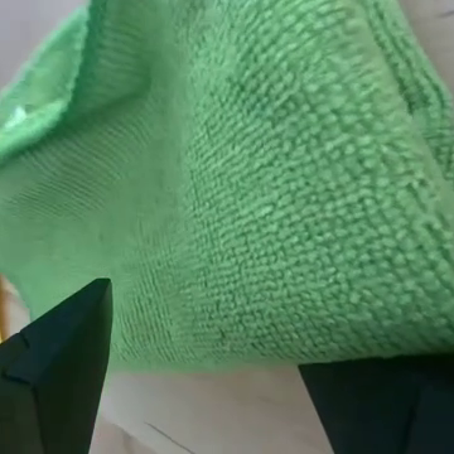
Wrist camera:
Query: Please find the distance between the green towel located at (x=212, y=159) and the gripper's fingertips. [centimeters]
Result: 3.7
